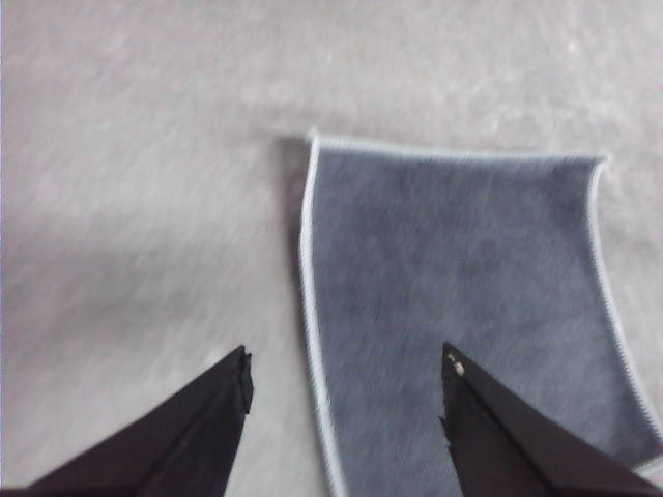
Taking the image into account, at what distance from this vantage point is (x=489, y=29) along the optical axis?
15.33 inches

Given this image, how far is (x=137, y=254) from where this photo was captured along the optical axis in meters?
0.21

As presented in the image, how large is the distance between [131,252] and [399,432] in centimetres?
15.6

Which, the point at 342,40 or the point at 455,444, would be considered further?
the point at 342,40

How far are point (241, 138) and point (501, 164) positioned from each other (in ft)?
0.65

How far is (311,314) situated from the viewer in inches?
9.56

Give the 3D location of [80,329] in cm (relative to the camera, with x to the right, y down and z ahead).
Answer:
(-10.9, 3.4, 19.5)

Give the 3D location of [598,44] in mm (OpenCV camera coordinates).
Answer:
(251, -202, 469)

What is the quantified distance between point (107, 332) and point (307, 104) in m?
0.17

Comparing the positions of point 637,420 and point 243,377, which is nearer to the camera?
point 243,377

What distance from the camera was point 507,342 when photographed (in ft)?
0.99

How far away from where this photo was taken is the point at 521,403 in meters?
0.10

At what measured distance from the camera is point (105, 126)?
22.3 cm

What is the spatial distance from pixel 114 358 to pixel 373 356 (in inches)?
4.85

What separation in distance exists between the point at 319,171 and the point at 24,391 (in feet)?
0.57

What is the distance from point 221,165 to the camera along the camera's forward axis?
0.24 m

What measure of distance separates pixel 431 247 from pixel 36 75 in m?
0.23

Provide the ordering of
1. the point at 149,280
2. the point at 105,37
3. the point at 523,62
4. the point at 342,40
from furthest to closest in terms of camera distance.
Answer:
1. the point at 523,62
2. the point at 342,40
3. the point at 105,37
4. the point at 149,280

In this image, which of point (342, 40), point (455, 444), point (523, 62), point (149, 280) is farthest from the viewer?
point (523, 62)

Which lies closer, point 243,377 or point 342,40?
point 243,377

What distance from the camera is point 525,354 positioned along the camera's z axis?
1.007 ft

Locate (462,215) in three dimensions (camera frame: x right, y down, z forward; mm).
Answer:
(79, -21, 317)

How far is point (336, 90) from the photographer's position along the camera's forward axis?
0.29 meters
